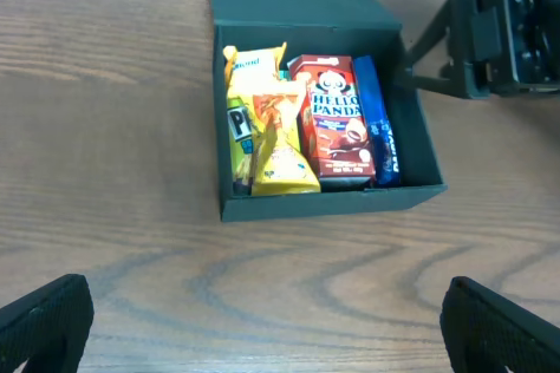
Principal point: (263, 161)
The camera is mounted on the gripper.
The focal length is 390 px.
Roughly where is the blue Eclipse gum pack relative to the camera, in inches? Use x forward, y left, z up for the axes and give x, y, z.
[16.5, -4.3, 3.9]
